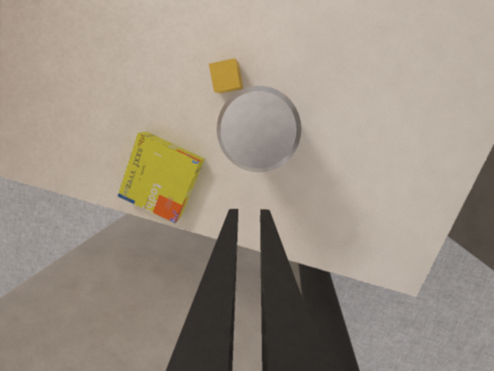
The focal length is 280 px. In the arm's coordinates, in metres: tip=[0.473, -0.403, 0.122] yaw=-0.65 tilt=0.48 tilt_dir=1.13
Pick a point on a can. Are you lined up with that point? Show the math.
Can: pixel (258, 128)
Going straight down, the gripper lands at: (266, 155)
Gap right in the picture ~ -0.001 m
Gap up in the picture ~ 0.039 m
Picture right, in the arm's axes = (cos(yaw), sin(yaw)) = (cos(-0.65), sin(-0.65)) = (0.796, -0.605)
Picture up, in the arm's axes = (-sin(yaw), cos(yaw)) = (0.605, 0.796)
Move = gap right * picture right + gap up * picture up = -0.001 * (0.796, -0.605) + 0.039 * (0.605, 0.796) = (0.023, 0.032) m
New position = tip + move = (0.473, -0.403) + (0.023, 0.032) = (0.496, -0.371) m
Length of the move = sqrt(0.023**2 + 0.032**2) = 0.039 m
Lined up (within 0.02 m)? 0.039 >= 0.02, so no
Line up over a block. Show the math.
Block: pixel (226, 76)
Going straight down, the gripper lands at: (266, 155)
Gap right in the picture ~ -0.044 m
Gap up in the picture ~ 0.087 m
Picture right, in the arm's axes = (cos(yaw), sin(yaw)) = (cos(-0.65), sin(-0.65)) = (0.796, -0.605)
Picture up, in the arm's axes = (-sin(yaw), cos(yaw)) = (0.605, 0.796)
Move = gap right * picture right + gap up * picture up = -0.044 * (0.796, -0.605) + 0.087 * (0.605, 0.796) = (0.018, 0.096) m
New position = tip + move = (0.473, -0.403) + (0.018, 0.096) = (0.491, -0.307) m
Length of the move = sqrt(0.018**2 + 0.096**2) = 0.098 m
Lined up to begin with (within 0.02 m)? 0.098 >= 0.02, so no
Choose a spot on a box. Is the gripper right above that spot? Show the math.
Box: pixel (160, 176)
Going straight down, the gripper lands at: (266, 155)
Gap right in the picture ~ -0.126 m
Gap up in the picture ~ -0.026 m
Picture right, in the arm's axes = (cos(yaw), sin(yaw)) = (cos(-0.65), sin(-0.65)) = (0.796, -0.605)
Picture up, in the arm's axes = (-sin(yaw), cos(yaw)) = (0.605, 0.796)
Move = gap right * picture right + gap up * picture up = -0.126 * (0.796, -0.605) + (-0.026) * (0.605, 0.796) = (-0.116, 0.056) m
New position = tip + move = (0.473, -0.403) + (-0.116, 0.056) = (0.357, -0.347) m
Length of the move = sqrt((-0.116)**2 + 0.056**2) = 0.129 m
Lined up (within 0.02 m)? 0.129 >= 0.02, so no
